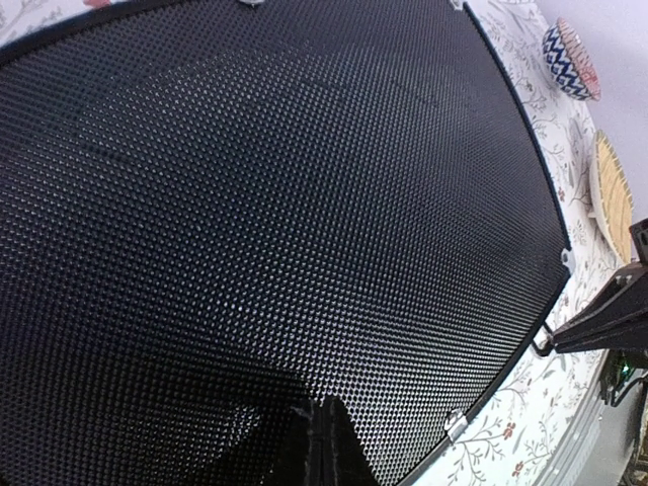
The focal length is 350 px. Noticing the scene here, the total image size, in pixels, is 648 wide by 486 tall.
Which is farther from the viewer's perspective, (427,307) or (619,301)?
(619,301)

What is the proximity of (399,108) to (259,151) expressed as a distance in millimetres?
61

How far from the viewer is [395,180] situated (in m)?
0.121

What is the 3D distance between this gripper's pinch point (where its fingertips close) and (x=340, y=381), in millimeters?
12

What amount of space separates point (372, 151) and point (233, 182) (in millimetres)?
51

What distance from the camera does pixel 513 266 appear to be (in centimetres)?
14.9

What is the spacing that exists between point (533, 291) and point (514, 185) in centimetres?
5.6

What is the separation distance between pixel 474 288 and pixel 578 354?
321 millimetres

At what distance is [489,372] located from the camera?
135 millimetres

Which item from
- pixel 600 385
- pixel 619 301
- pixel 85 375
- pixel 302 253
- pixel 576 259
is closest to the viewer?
pixel 85 375

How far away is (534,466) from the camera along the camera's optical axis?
10.26 inches

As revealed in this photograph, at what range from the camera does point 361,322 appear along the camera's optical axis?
0.108 metres

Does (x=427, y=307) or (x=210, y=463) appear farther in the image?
(x=427, y=307)

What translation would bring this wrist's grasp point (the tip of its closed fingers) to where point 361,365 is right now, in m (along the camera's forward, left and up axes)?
(0.012, -0.013, 0.011)

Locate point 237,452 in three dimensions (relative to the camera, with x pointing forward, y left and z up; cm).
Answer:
(8.5, 2.4, -6.2)

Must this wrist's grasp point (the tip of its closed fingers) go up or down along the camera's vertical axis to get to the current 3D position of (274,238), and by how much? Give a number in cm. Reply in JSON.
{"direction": "up", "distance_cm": 5.2}

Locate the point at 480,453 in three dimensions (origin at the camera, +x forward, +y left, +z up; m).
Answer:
(0.220, -0.127, -0.172)

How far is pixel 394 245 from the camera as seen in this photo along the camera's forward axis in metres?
0.117

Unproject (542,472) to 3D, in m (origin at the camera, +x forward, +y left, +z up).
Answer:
(0.269, -0.247, -0.262)

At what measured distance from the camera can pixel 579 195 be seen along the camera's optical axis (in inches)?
13.64

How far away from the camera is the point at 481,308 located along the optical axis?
0.135 m

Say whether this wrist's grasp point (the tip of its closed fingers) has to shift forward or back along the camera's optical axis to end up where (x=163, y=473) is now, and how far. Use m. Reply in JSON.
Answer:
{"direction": "back", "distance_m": 0.019}

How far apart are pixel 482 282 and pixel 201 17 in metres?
0.150

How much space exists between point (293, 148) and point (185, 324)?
2.39 inches

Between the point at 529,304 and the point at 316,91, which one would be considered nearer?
the point at 316,91

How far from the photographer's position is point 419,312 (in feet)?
0.390

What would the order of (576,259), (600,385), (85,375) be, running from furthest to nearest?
(600,385) → (576,259) → (85,375)
